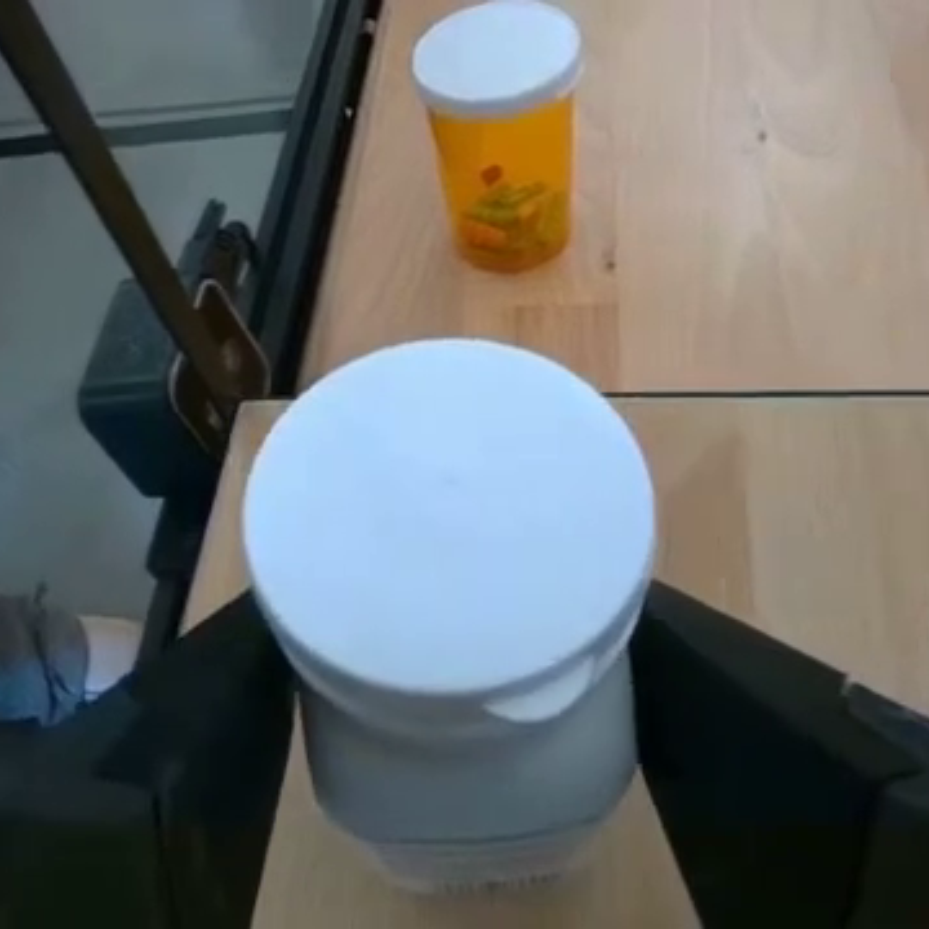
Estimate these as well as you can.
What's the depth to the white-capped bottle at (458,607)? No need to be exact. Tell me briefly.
It's roughly 7 centimetres from the lens.
